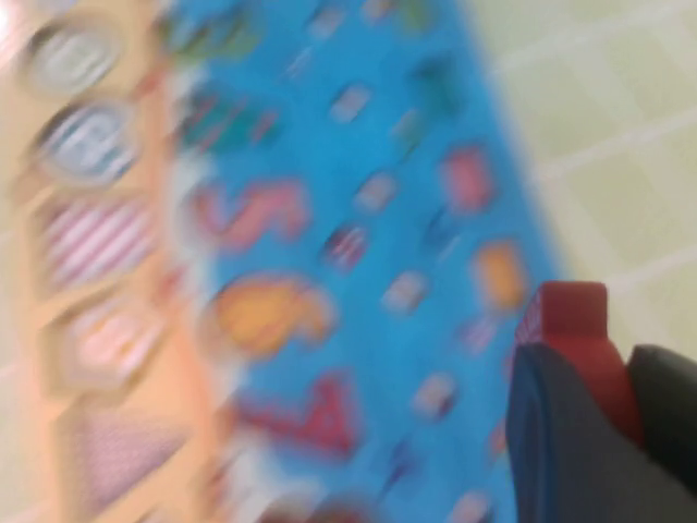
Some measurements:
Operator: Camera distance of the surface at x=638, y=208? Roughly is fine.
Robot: Around 9 inches
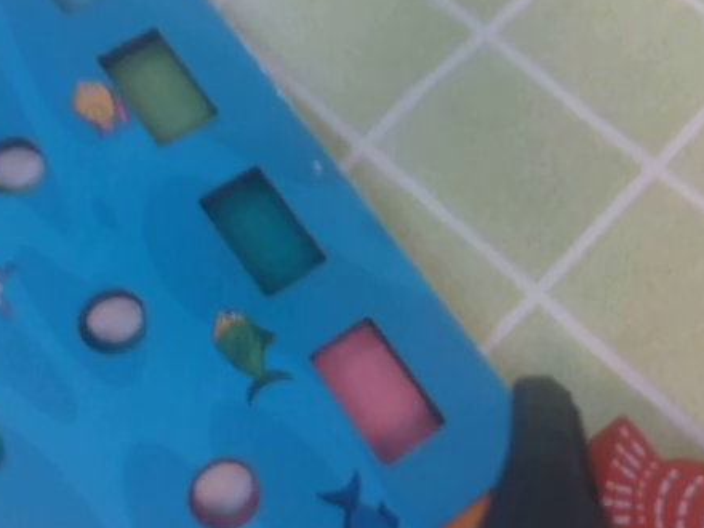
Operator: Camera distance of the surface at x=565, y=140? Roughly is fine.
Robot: Around 8 inches
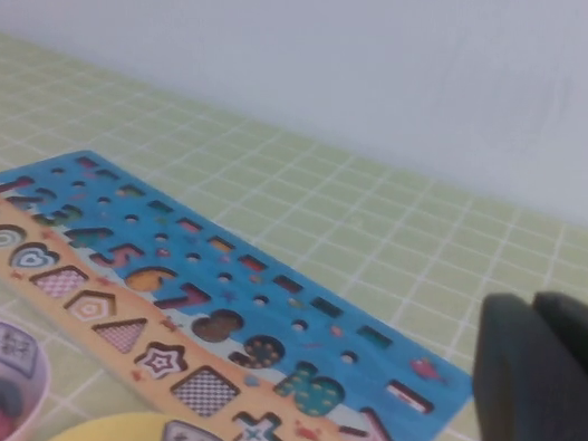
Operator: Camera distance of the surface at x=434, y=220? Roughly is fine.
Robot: Around 27 inches
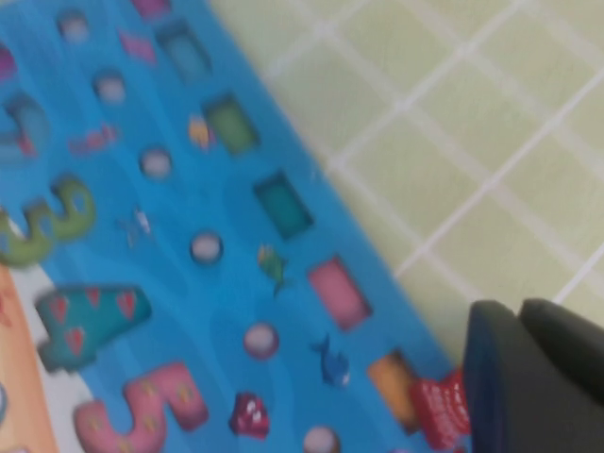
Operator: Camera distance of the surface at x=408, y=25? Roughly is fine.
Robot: Around 10 inches
